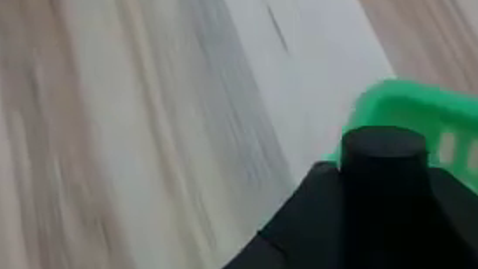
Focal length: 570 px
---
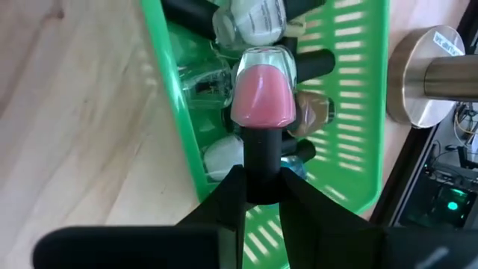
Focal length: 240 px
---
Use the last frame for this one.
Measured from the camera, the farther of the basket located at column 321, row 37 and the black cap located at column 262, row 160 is the basket.
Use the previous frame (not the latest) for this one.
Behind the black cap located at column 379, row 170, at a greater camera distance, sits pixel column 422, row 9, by 9.4 cm.
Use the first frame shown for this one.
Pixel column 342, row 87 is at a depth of 18.1 cm.
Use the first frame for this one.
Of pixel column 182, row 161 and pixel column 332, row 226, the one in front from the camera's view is pixel column 332, row 226.
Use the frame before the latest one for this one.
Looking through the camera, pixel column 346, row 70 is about 18.3 cm away.
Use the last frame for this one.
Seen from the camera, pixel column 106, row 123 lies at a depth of 11.6 cm.
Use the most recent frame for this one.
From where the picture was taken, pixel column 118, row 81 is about 11.4 cm away.
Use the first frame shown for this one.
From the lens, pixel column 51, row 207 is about 19.6 cm away.
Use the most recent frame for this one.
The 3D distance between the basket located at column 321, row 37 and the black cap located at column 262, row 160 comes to 9.5 cm.
